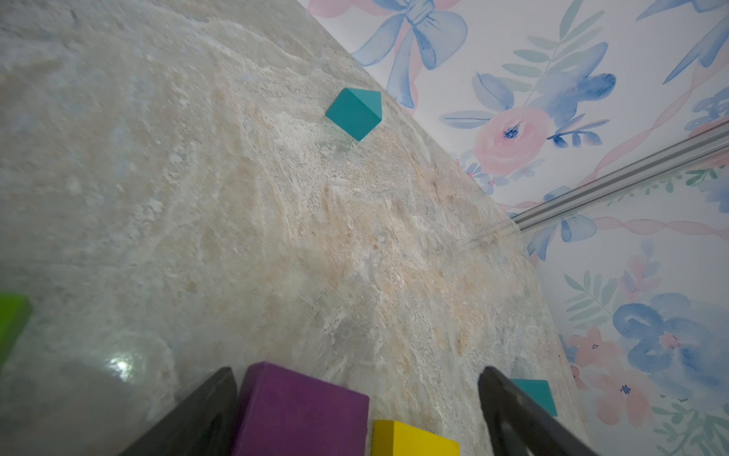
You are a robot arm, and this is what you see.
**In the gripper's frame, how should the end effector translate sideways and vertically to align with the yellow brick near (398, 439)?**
right 0.8 in, then down 2.3 in

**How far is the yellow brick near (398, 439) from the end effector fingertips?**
2.5 in

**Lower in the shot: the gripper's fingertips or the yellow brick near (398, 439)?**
the yellow brick near (398, 439)

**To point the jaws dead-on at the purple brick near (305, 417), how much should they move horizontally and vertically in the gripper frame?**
left 0.9 in, then down 0.9 in

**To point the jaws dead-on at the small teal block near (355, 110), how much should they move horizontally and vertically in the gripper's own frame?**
left 0.1 in, then up 3.0 in

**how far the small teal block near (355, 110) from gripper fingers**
7.5 in

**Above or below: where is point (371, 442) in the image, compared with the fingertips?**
below

